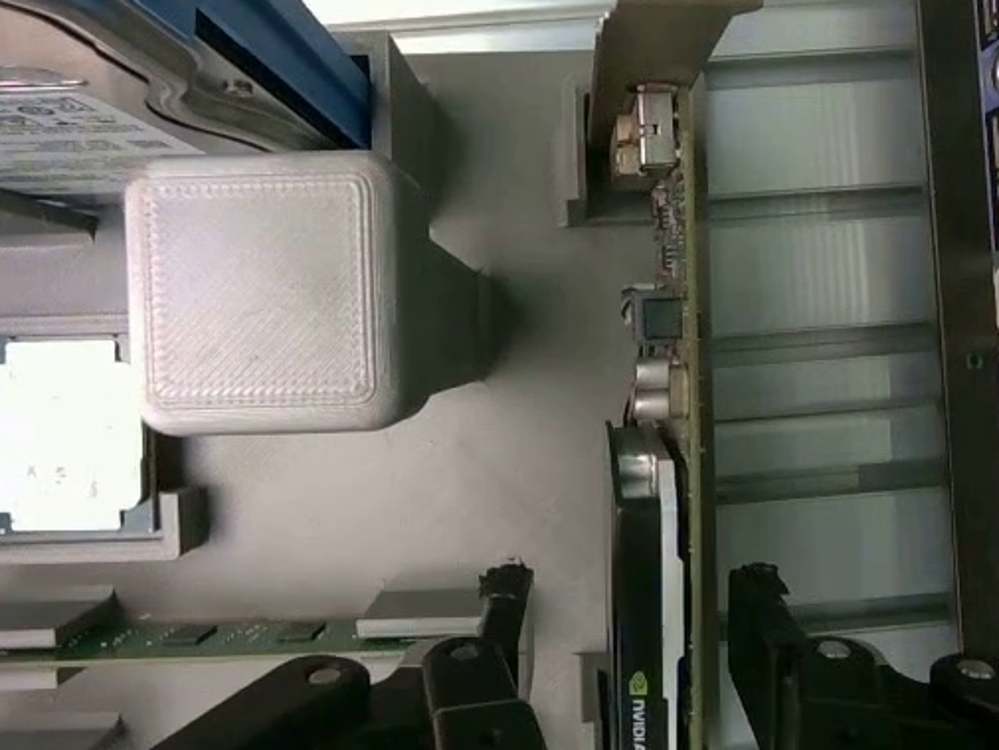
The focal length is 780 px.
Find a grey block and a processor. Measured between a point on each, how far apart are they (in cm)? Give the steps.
Grey block: pixel (272, 289), depth ≈ 7.7 cm
Processor: pixel (52, 440), depth ≈ 20.0 cm
Difference across the image ≈ 11.4 cm
Depth difference = 20.0 - 7.7 = 12.3 cm
Straight-line distance = sqrt(difference across the image^2 + depth difference^2) = sqrt(11.4^2 + 12.3^2) = 16.8 cm
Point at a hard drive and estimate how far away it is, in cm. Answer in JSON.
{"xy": [72, 125], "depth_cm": 13.3}
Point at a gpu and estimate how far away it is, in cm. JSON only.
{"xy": [655, 462], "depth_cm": 14.7}
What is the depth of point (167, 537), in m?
0.205
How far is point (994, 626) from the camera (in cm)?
21.0
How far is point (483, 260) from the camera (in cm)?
21.9
